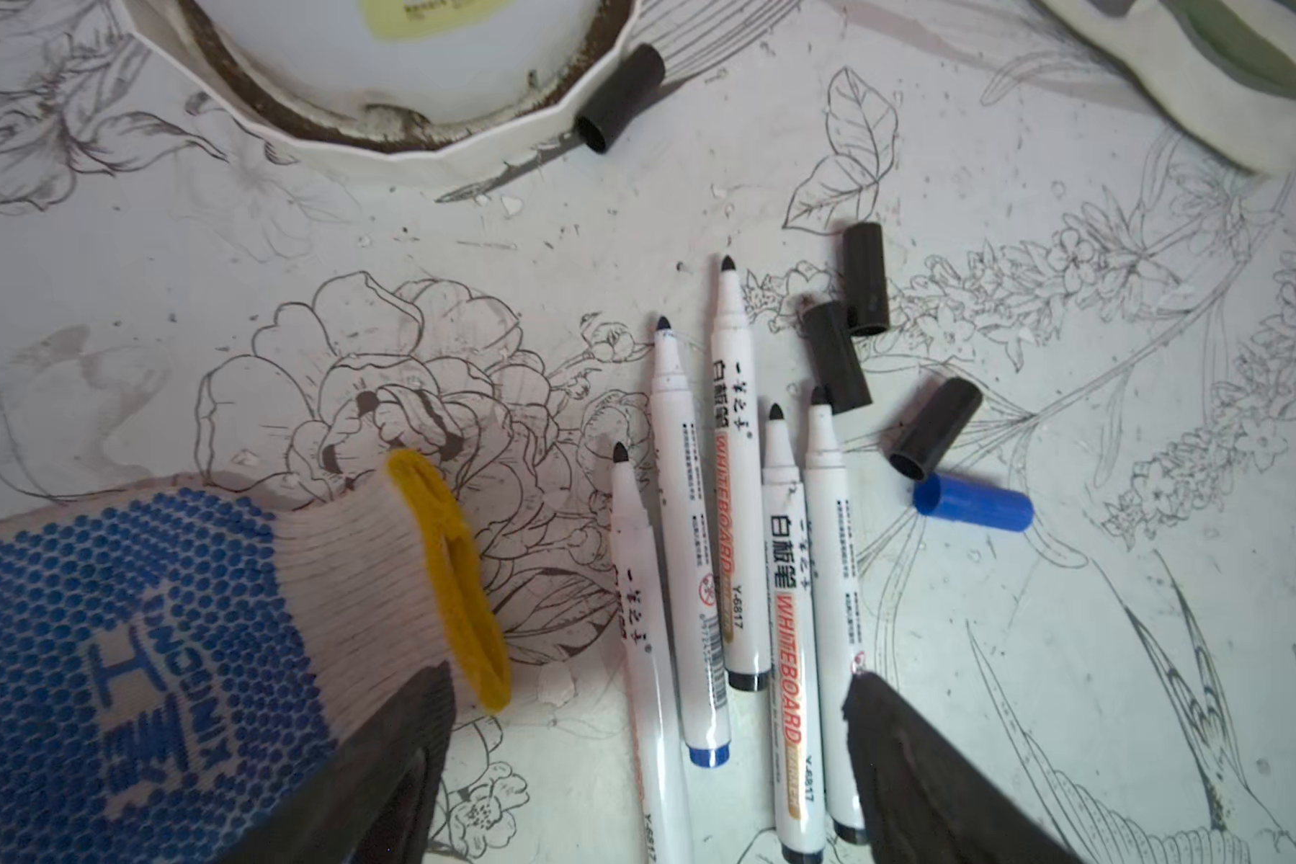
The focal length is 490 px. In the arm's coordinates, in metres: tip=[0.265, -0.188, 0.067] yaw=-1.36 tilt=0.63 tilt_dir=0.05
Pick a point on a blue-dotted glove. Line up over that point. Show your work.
Blue-dotted glove: at (170, 636)
Spot straight below the gripper: (622, 636)
Error right in the image ≈ -0.122 m
Error up in the image ≈ 0.004 m
Image right, in the arm's axes = (cos(yaw), sin(yaw)) = (cos(-1.36), sin(-1.36)) = (0.209, -0.978)
Image up, in the arm's axes = (-sin(yaw), cos(yaw)) = (0.978, 0.209)
Move = error right * image right + error up * image up = -0.122 * (0.209, -0.978) + 0.004 * (0.978, 0.209) = (-0.022, 0.120) m
Target = tip + move = (0.265, -0.188) + (-0.022, 0.120) = (0.243, -0.068) m
Distance to move = sqrt((-0.022)^2 + 0.120^2) = 0.122 m
Lined up before the move (within 0.02 m)? 0.122 >= 0.02, so no
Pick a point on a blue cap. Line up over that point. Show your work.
Blue cap: at (971, 503)
Spot straight below the gripper: (622, 636)
Error right in the image ≈ 0.113 m
Error up in the image ≈ 0.035 m
Image right, in the arm's axes = (cos(yaw), sin(yaw)) = (cos(-1.36), sin(-1.36)) = (0.209, -0.978)
Image up, in the arm's axes = (-sin(yaw), cos(yaw)) = (0.978, 0.209)
Move = error right * image right + error up * image up = 0.113 * (0.209, -0.978) + 0.035 * (0.978, 0.209) = (0.058, -0.103) m
Target = tip + move = (0.265, -0.188) + (0.058, -0.103) = (0.323, -0.291) m
Distance to move = sqrt(0.058^2 + (-0.103)^2) = 0.118 m
Lined up before the move (within 0.02 m)? 0.118 >= 0.02, so no
